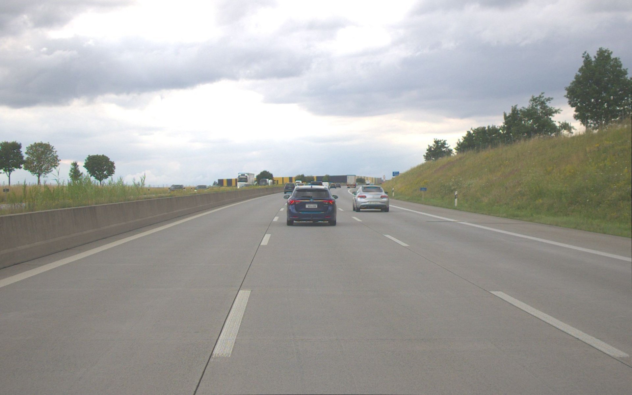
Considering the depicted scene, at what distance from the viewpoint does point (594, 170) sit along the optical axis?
64983 mm

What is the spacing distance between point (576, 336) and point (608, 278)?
7024mm

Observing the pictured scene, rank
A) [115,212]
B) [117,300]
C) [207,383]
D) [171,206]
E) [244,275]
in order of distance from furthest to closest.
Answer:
[171,206]
[115,212]
[244,275]
[117,300]
[207,383]

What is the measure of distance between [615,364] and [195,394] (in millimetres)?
3668

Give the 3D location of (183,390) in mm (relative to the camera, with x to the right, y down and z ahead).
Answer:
(-949, 1429, 8240)

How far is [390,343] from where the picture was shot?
420 inches

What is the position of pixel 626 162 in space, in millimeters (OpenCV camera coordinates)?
(16695, -1652, 60232)

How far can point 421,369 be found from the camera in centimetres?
927

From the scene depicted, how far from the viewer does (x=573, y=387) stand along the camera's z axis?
27.5 feet

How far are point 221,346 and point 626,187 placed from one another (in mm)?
42924

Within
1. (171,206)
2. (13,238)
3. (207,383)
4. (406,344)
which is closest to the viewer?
(207,383)

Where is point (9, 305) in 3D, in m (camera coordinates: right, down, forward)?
(-3.73, 1.37, 13.80)

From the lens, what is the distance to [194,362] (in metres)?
9.49

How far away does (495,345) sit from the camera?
34.6 ft

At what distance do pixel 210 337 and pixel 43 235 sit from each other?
40.9 feet

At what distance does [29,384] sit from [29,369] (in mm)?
764

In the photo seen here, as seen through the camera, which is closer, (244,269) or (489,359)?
(489,359)

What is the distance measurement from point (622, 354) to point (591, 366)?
31.6 inches

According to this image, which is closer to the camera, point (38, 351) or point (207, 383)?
point (207, 383)

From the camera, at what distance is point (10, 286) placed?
53.4ft

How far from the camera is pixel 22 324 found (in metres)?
12.0

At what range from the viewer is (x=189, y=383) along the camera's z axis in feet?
28.0

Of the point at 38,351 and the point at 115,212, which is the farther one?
the point at 115,212
